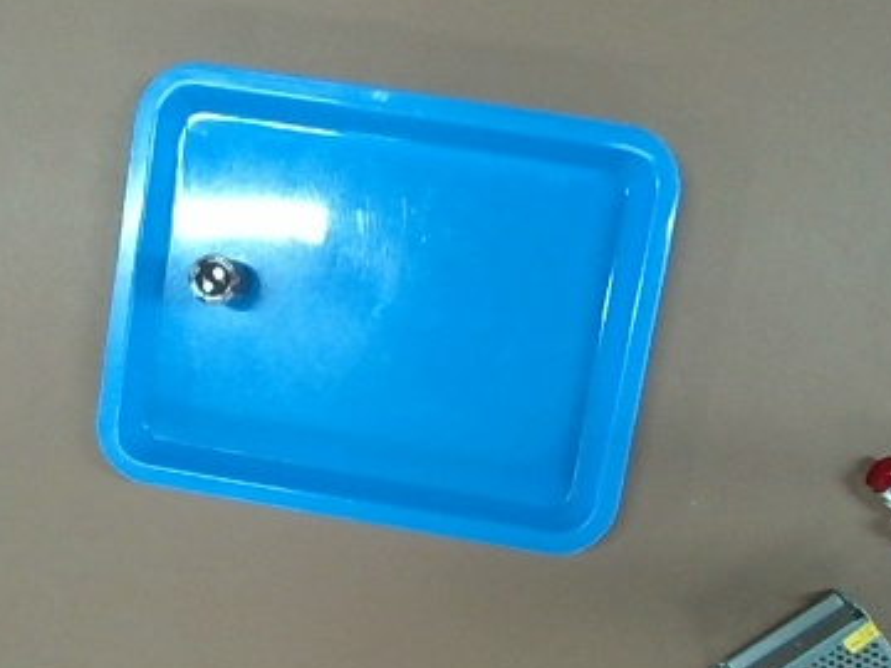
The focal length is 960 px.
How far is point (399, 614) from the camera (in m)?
0.644
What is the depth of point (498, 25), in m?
0.594
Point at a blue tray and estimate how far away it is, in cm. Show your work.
Location: (421, 355)
Edge pixels: (119, 261), (646, 349)
Size in pixels = sqrt((646 - 119)**2 + (349 - 261)**2) = 534 px
True size ~ 33.1 cm
Distance from the camera = focal length * true size / size in pixels = 960 * 33.1 / 534 = 59.5 cm
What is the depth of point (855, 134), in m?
0.587
